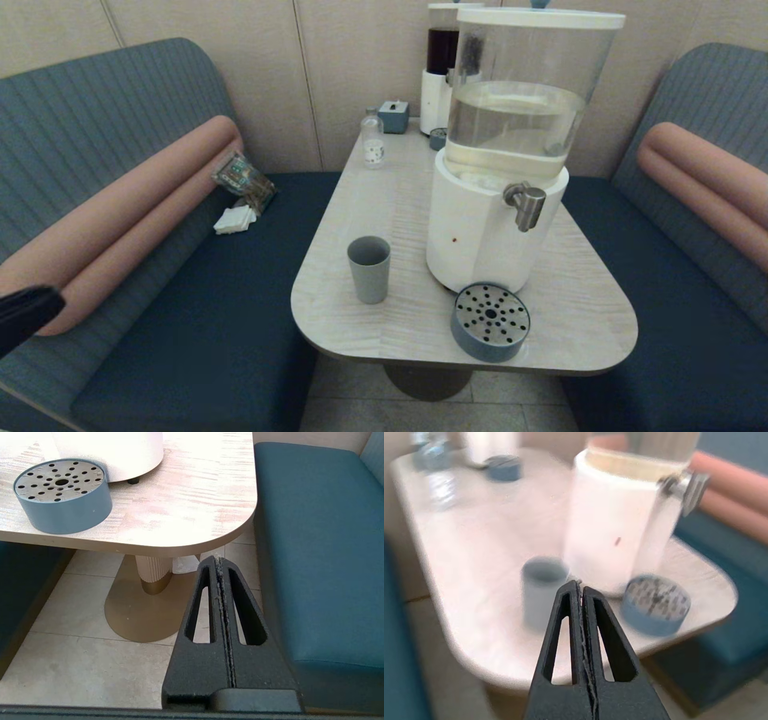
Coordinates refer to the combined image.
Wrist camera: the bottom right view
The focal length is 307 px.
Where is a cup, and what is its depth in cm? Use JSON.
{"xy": [541, 589], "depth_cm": 46.5}
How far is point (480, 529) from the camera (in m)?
0.806
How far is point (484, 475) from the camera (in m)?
1.093
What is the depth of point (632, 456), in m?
0.469
